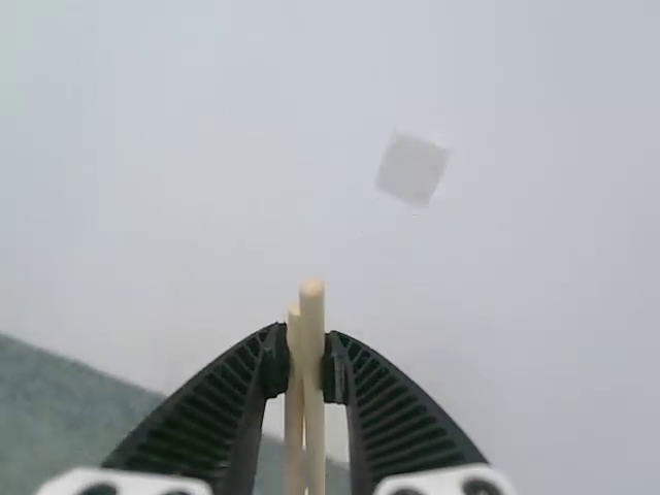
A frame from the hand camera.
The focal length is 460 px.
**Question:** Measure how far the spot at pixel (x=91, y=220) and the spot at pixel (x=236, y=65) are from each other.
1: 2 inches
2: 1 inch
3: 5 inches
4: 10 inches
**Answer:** 4

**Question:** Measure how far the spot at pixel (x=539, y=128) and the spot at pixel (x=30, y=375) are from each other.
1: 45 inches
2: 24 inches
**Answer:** 2

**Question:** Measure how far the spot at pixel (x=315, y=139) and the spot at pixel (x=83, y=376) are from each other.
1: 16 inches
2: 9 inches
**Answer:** 1

